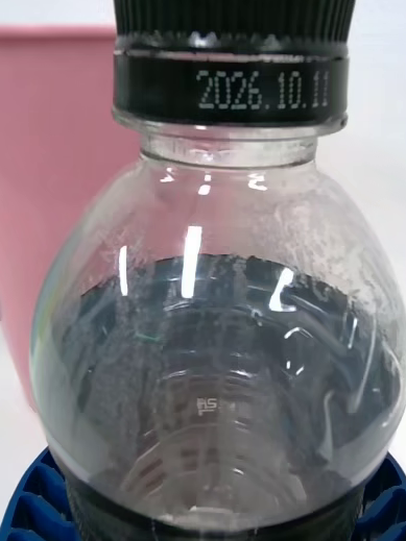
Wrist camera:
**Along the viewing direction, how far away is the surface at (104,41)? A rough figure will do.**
16 centimeters.

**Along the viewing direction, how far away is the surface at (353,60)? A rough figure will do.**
28 centimeters.

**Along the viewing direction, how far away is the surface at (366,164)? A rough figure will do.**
31 centimeters.

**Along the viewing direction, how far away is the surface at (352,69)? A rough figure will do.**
29 centimeters.

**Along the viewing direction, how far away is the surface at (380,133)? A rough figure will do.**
30 centimeters.

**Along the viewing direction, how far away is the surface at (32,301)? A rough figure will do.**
22 centimeters.

